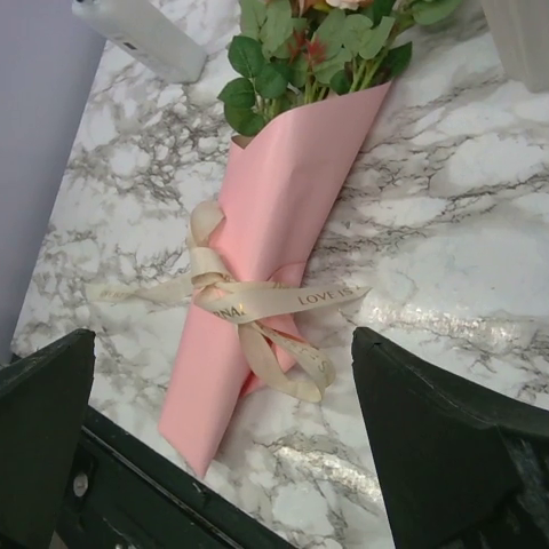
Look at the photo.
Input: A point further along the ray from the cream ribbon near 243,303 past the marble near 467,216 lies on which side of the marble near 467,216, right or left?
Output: Right.
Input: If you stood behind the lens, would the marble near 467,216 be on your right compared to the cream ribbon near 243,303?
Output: Yes.
